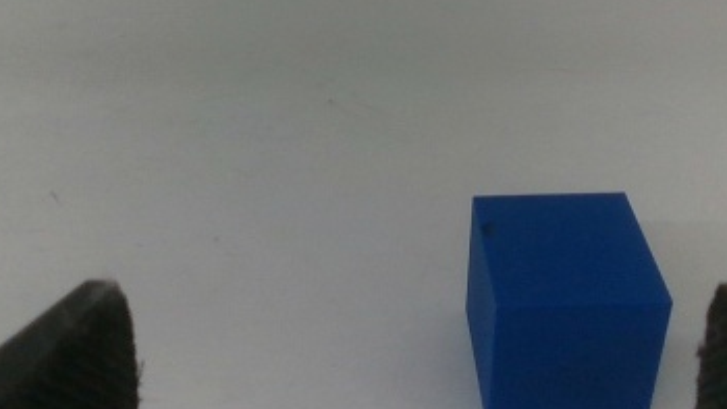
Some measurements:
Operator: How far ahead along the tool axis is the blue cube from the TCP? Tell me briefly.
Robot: 121 millimeters forward.
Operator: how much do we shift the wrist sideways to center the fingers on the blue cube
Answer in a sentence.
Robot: That's 48 millimeters right.
